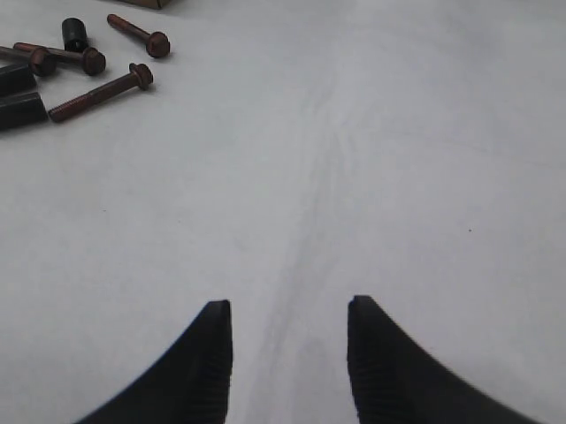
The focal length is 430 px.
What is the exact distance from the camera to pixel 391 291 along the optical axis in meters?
0.235

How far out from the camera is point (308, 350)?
21.0 cm

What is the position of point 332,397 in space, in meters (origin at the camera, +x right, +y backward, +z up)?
(0.020, -0.198, -0.092)

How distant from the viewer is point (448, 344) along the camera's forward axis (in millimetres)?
219

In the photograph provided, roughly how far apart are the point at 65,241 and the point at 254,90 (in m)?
0.173

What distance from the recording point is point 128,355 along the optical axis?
0.201 meters

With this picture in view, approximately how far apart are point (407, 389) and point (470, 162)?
0.262 m

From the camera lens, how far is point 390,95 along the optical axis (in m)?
0.348

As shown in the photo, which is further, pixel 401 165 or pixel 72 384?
pixel 401 165

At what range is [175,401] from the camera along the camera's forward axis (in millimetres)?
71

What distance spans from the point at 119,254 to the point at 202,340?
0.160 metres

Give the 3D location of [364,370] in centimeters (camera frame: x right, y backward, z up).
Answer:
(1.7, -9.8, -4.0)

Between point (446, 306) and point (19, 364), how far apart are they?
0.208 m

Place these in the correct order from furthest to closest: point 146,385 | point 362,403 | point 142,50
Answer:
point 142,50 → point 362,403 → point 146,385

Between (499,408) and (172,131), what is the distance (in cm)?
26.8

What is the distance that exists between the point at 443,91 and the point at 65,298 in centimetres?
30.8

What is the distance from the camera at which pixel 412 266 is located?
24.7 centimetres

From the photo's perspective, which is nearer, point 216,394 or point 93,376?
point 216,394

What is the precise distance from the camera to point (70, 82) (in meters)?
0.320

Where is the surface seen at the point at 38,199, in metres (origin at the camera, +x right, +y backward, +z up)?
(-0.144, -0.251, -0.003)

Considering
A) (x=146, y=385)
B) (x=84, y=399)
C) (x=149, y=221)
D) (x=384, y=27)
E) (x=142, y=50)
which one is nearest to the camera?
(x=146, y=385)

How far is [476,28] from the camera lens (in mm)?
432
